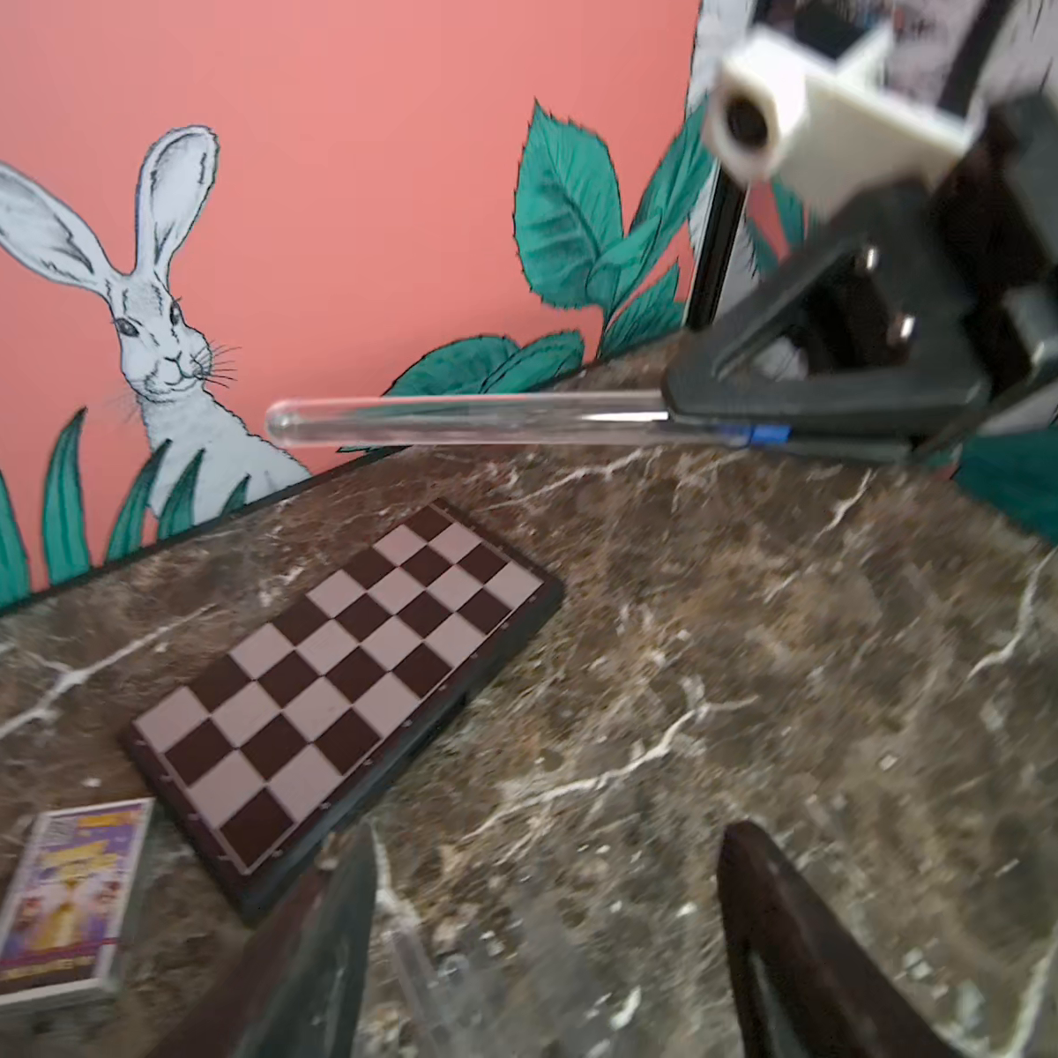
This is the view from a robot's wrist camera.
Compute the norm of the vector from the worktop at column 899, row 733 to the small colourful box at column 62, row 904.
Somewhere around 53 cm.
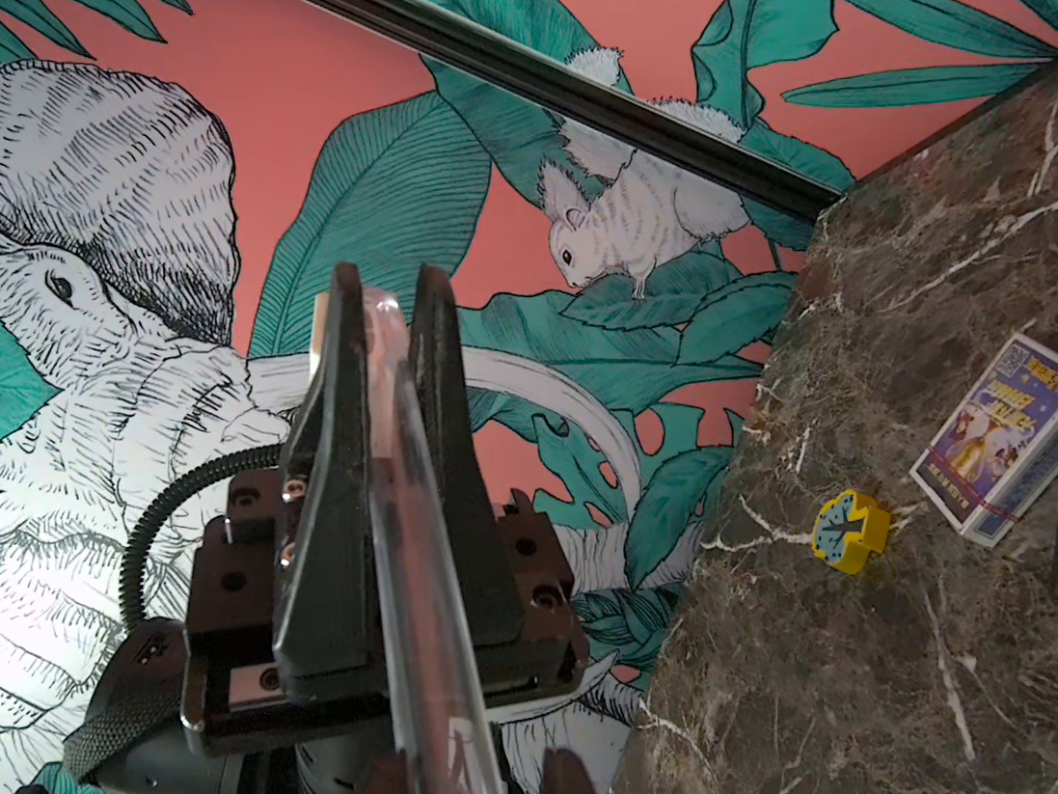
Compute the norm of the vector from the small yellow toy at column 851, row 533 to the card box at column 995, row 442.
Somewhere around 11 cm.
